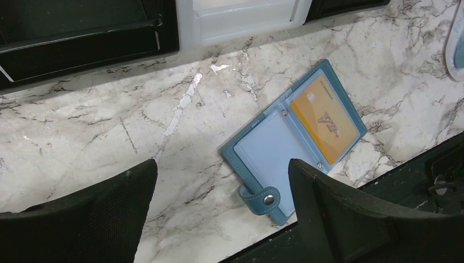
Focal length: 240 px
**Question:** After spinning the image a full circle, would the card holder seen at (308, 128) lie right or left of centre?
**Answer:** right

**Question:** Suppose the gold credit card seen at (318, 108) moved straight down the image without any sideways drift. Would it end up in the left half of the frame?
**Answer:** no

**Question:** To spot the card holder seen at (308, 128) near the beginning of an edge-to-edge sweep of the photo, should the sweep begin at the left or right edge?
**Answer:** right

**Question:** Measured horizontally, which side edge of the photo is a longer distance from the gold credit card seen at (318, 108): left or right?
**Answer:** left

